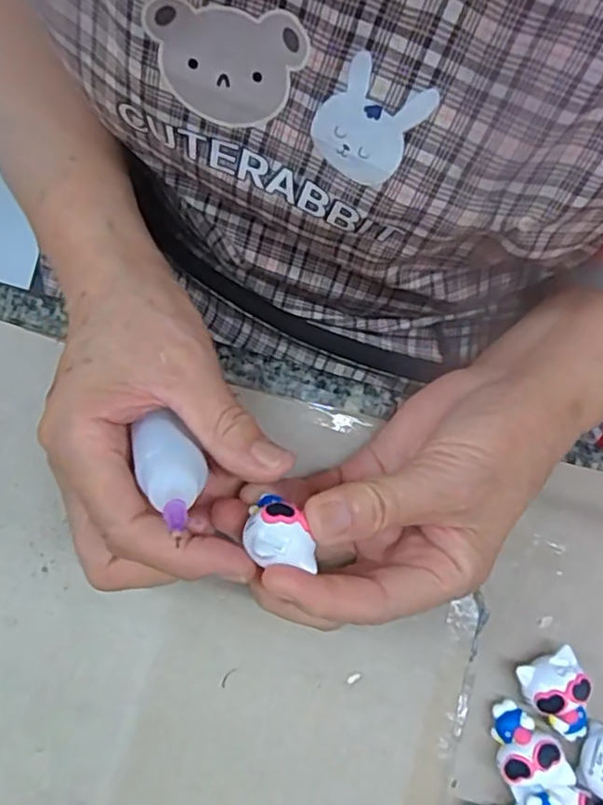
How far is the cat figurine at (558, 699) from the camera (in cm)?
26.1
